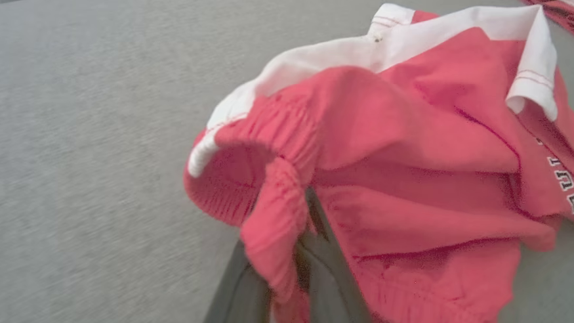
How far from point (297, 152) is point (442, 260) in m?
0.09

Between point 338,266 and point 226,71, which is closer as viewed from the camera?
point 338,266

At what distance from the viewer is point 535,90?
15.5cm

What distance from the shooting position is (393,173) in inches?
5.02

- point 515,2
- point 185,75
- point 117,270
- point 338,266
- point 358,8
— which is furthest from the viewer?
point 515,2

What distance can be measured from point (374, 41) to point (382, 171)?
9.4 centimetres

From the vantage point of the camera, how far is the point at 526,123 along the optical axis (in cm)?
16.3

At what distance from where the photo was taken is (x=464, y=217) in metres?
0.13

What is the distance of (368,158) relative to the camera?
120 millimetres

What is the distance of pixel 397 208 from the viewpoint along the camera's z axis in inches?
4.73

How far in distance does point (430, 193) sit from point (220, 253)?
3.86 inches

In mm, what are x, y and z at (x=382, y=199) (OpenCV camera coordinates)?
(36, 14, 120)

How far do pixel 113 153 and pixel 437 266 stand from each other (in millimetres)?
168

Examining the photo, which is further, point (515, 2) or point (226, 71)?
point (515, 2)

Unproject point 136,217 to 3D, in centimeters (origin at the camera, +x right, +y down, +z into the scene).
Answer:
(-7.2, 2.7, 15.3)

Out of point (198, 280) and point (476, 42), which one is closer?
point (198, 280)

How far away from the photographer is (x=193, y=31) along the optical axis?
0.25m

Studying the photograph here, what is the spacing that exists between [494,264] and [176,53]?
22.5cm

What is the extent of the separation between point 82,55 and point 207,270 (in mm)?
177

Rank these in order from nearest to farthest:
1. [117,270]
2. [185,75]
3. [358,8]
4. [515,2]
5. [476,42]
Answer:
1. [117,270]
2. [476,42]
3. [185,75]
4. [358,8]
5. [515,2]

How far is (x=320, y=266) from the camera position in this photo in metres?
0.07

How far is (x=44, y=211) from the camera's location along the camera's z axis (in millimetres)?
149

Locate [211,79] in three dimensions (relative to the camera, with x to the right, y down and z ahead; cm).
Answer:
(-5.0, -5.5, 21.4)
